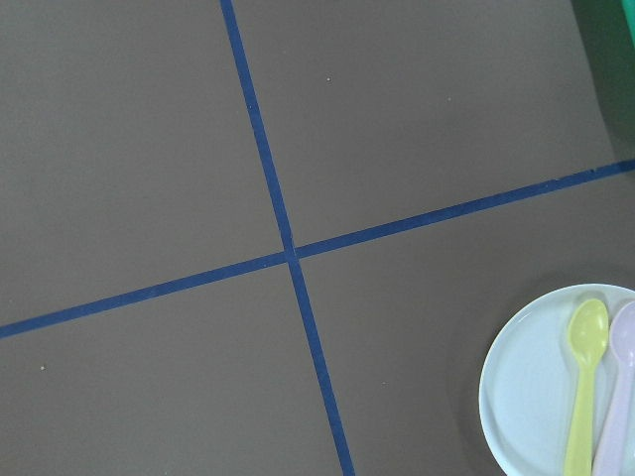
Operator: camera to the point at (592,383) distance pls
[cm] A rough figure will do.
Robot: 39
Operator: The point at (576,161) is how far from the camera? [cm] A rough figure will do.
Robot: 39
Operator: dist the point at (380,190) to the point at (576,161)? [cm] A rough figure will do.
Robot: 17
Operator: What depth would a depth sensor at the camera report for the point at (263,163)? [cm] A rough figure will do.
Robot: 40
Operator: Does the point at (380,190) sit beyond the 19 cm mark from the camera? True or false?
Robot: True
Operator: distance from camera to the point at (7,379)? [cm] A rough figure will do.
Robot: 40
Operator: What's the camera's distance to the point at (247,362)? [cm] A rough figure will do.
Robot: 40
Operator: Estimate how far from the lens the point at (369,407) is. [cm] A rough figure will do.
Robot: 39
